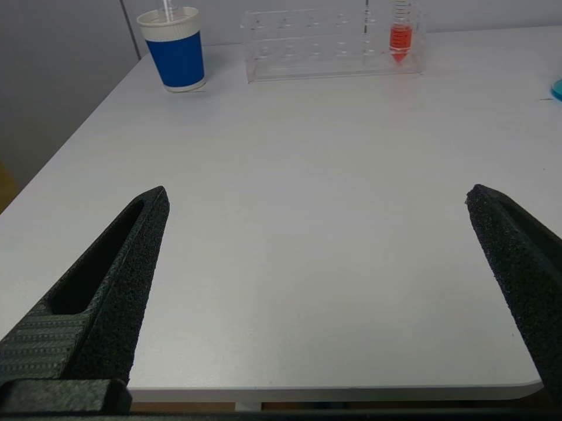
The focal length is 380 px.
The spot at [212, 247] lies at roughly 292 mm from the camera.
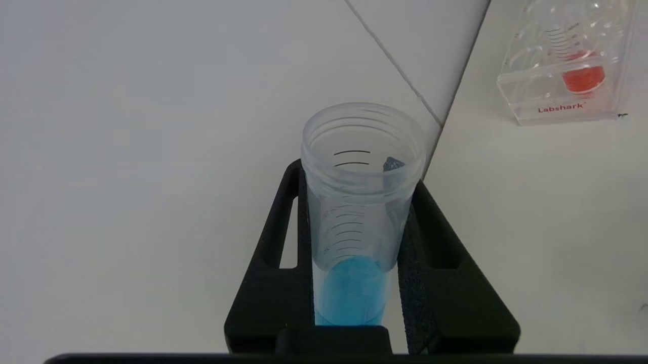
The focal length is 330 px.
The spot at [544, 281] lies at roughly 277 mm from the camera.
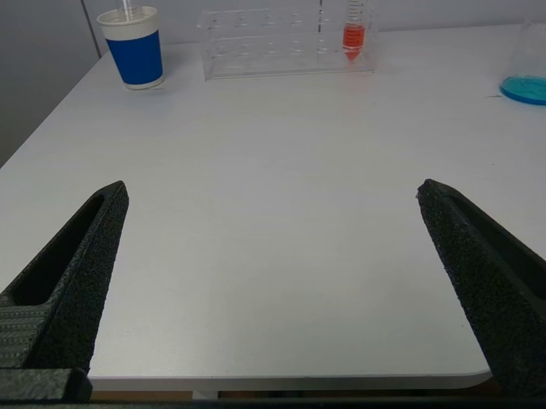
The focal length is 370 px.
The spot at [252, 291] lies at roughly 248 mm from the camera.
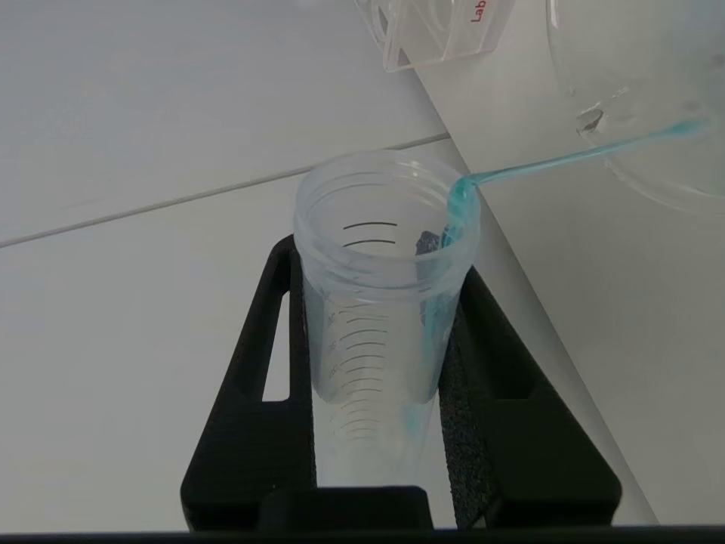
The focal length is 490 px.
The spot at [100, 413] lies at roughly 294 mm from the camera.
